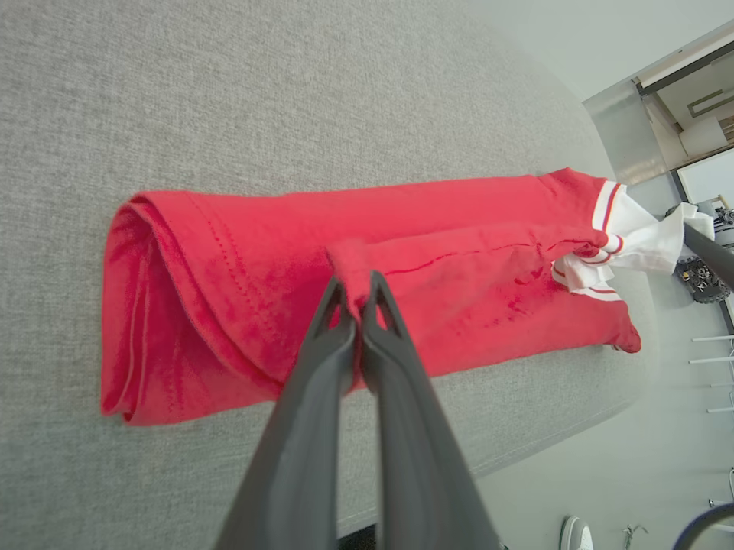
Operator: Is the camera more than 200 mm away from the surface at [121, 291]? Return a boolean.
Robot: false
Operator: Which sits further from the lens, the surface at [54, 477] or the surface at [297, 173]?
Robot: the surface at [297, 173]
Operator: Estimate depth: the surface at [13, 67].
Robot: 112 mm
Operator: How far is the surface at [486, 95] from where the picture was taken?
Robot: 336 mm
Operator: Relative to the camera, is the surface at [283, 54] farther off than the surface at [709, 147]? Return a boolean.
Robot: false
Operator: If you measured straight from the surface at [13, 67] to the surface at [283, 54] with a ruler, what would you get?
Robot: 119 mm
